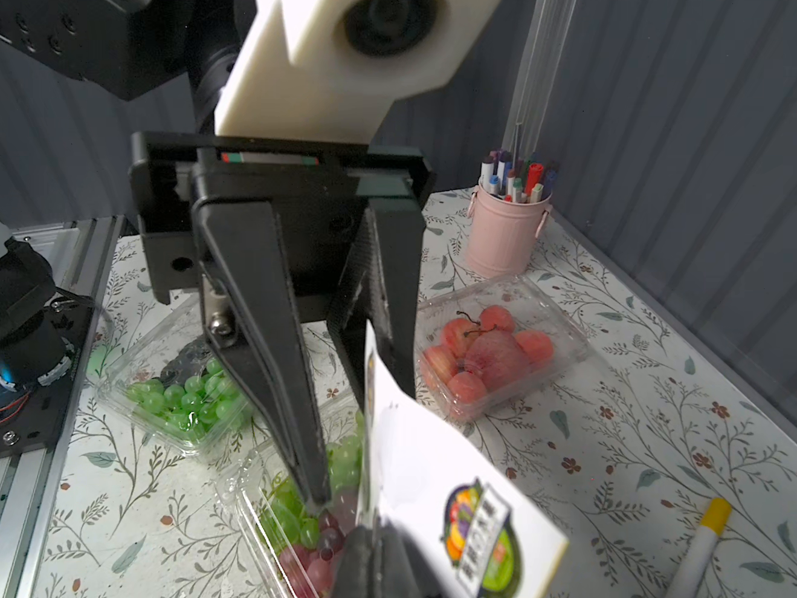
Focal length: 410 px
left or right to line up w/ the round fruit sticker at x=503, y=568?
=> right
